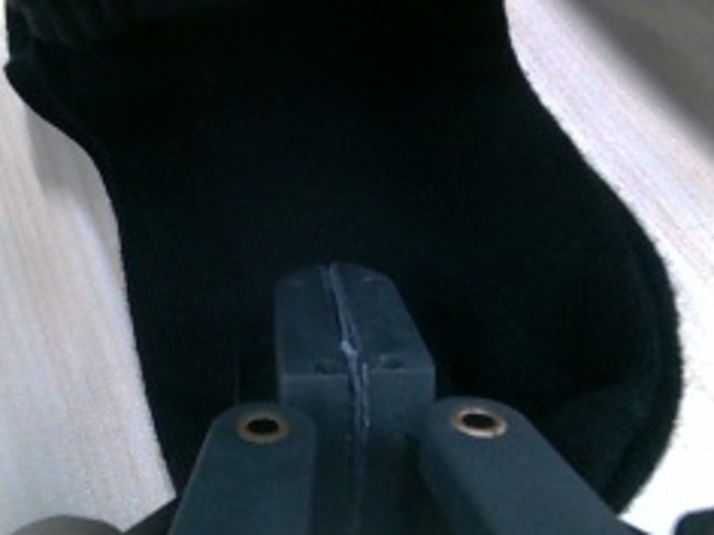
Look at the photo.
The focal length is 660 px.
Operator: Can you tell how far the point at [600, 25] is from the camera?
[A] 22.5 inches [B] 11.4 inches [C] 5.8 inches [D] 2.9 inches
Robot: C
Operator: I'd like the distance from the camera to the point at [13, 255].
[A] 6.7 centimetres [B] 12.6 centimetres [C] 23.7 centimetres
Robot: B
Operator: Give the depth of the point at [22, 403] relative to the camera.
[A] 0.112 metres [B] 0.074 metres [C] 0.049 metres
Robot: A
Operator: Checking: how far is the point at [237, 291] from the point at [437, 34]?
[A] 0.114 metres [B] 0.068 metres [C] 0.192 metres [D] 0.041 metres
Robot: B
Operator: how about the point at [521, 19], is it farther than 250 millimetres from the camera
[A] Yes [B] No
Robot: B
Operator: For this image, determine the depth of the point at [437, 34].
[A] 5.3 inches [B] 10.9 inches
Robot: A
